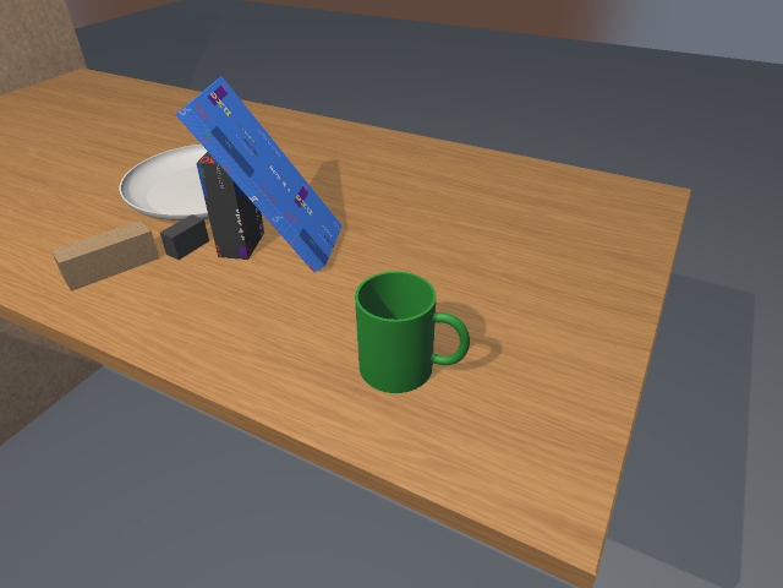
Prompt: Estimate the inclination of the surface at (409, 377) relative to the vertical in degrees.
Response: roughly 0°

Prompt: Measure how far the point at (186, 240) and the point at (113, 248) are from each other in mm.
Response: roughly 90 mm

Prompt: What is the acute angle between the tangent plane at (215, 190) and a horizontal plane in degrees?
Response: roughly 90°

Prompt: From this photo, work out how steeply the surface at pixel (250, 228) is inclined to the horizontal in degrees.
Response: roughly 90°

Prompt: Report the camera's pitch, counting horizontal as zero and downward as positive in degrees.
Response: roughly 38°

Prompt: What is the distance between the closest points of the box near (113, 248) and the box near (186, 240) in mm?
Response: roughly 10 mm

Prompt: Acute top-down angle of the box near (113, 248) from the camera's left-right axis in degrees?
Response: roughly 39°

